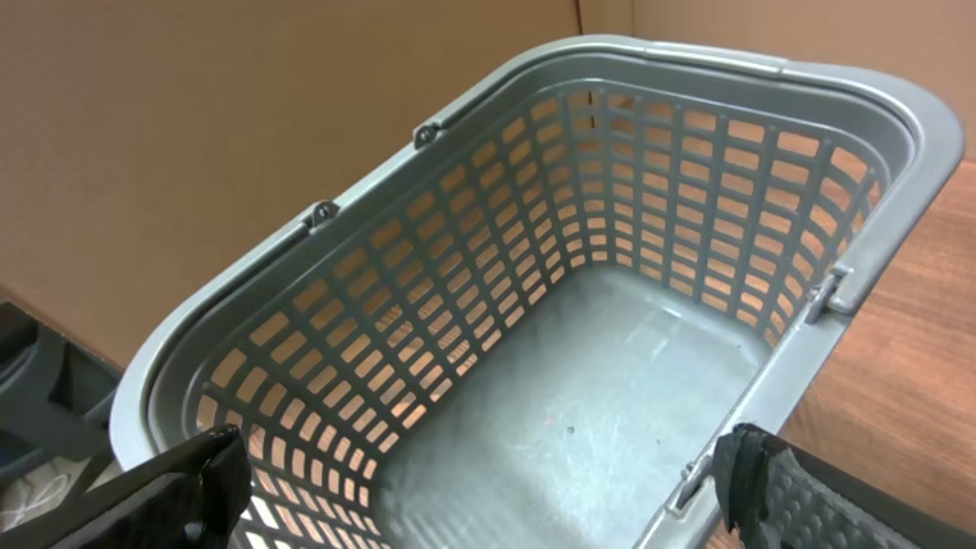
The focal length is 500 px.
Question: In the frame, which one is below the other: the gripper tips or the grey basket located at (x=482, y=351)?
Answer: The gripper tips appear below the grey basket located at (x=482, y=351) in the frame.

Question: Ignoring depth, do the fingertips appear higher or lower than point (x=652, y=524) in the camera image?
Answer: The fingertips are higher in the camera image.

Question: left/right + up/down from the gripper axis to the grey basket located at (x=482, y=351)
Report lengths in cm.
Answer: Aligning the claw with the grey basket located at (x=482, y=351) in the gripper's frame takes 0.7 cm to the left and 22.1 cm down.

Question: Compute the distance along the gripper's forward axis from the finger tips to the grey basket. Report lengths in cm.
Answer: Along where the gripper points, the separation between its tips and the grey basket is 35.0 cm.

